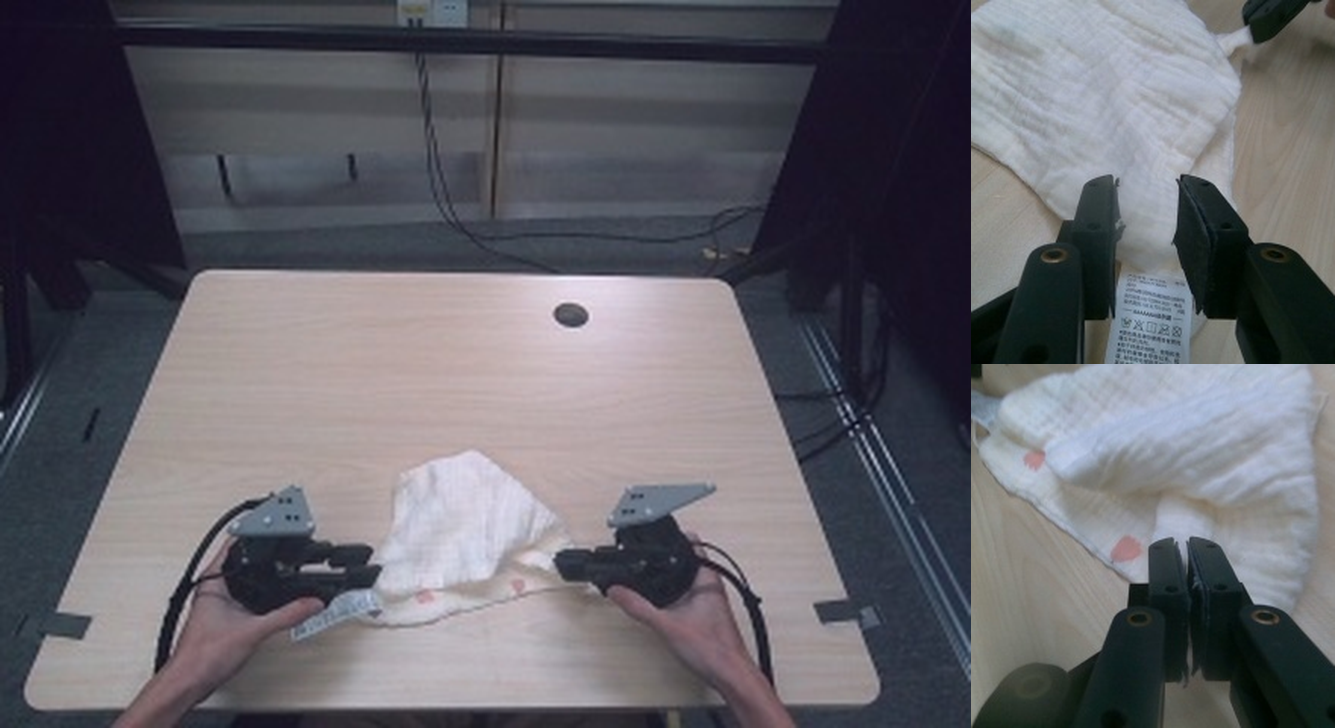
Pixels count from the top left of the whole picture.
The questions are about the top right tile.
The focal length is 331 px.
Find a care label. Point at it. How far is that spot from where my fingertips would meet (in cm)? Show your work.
Where the fingertips would meet: pixel (1143, 203), depth: about 11.4 cm
Care label: pixel (1147, 319), depth: about 13.3 cm
Ahead = object depth - fingertip depth = 13.3 - 11.4 = 1.9 cm
Right of the fingertips: about 0.4 cm
Down from the fingertips: about 4.8 cm
Distance = sqrt(ahead^2 + right^2 + down^2) = sqrt(1.9^2 + 0.4^2 + 4.8^2) = 5.2 cm
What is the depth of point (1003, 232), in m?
0.14
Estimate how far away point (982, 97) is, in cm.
16.8
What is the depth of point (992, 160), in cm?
16.3
